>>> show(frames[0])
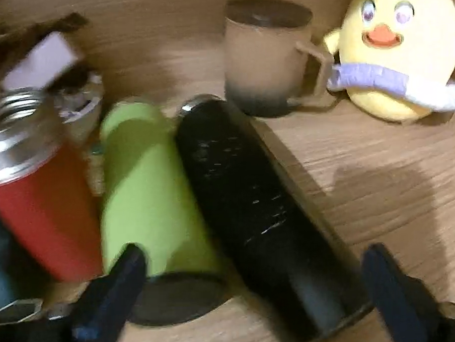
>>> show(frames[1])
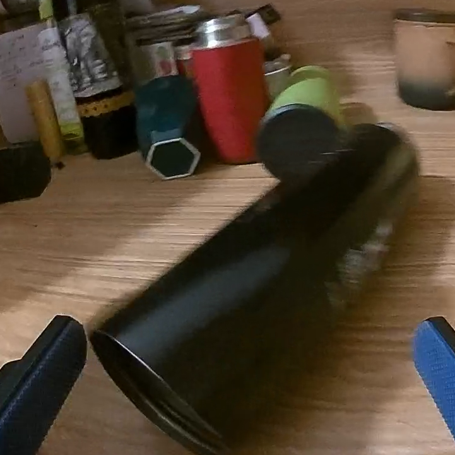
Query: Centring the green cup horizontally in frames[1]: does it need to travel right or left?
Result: left
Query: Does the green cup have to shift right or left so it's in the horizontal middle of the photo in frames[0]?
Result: right
